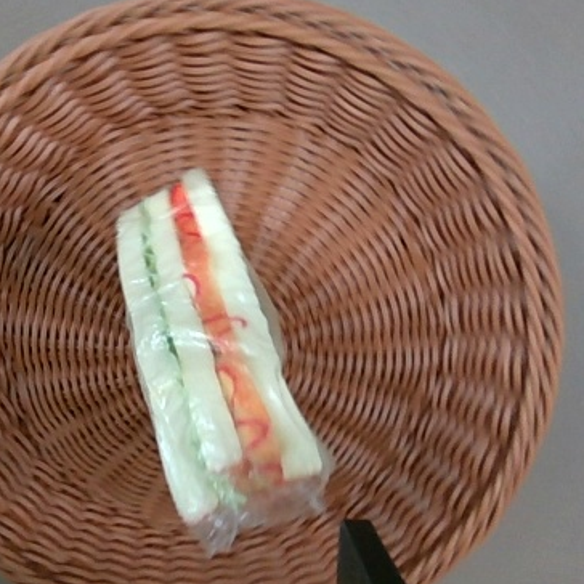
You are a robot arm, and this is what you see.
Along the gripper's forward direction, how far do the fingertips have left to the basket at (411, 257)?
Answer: Approximately 14.1 centimetres.
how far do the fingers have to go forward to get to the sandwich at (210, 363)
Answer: Approximately 6.0 centimetres.
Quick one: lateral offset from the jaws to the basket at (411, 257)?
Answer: Right by 11.0 centimetres.
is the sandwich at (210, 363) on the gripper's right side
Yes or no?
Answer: Yes.
